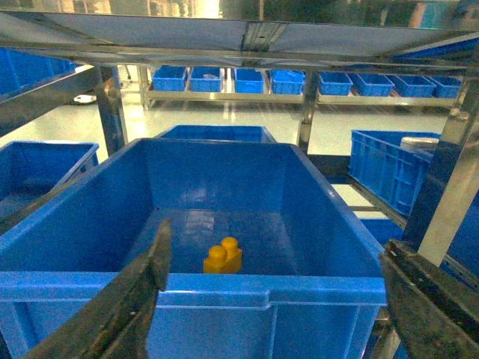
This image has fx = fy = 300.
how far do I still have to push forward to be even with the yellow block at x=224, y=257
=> 26.9 cm
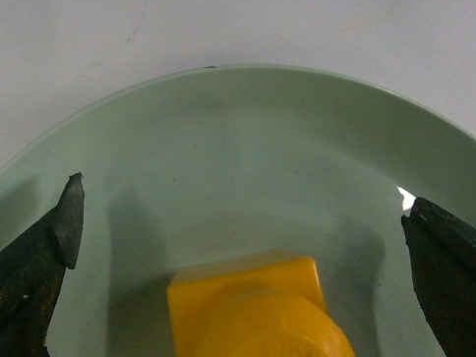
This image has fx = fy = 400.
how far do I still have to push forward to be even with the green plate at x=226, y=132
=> 2.7 cm
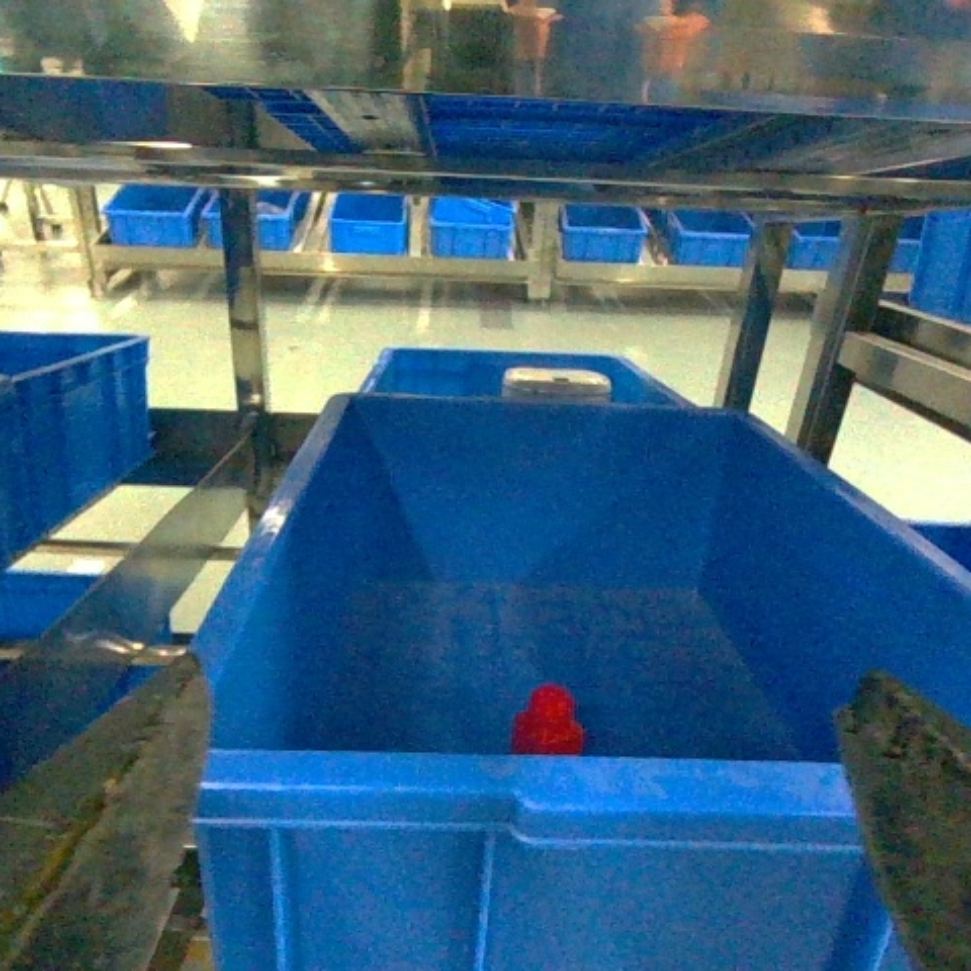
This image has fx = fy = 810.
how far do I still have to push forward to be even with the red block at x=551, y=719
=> 26.8 cm
